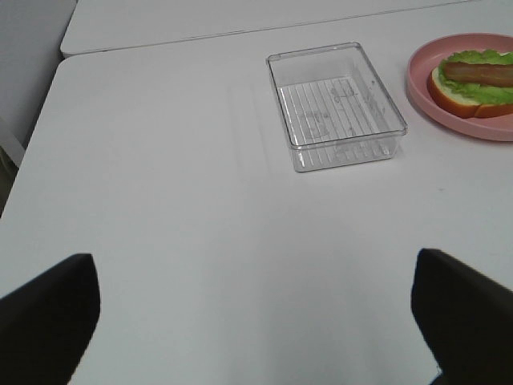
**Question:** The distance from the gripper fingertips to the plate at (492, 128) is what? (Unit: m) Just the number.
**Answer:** 0.449

